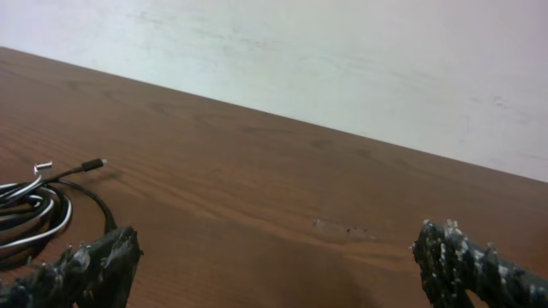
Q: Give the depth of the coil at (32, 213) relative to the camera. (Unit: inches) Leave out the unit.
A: 10.6
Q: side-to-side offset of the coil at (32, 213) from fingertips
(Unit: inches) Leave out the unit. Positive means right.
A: -9.3
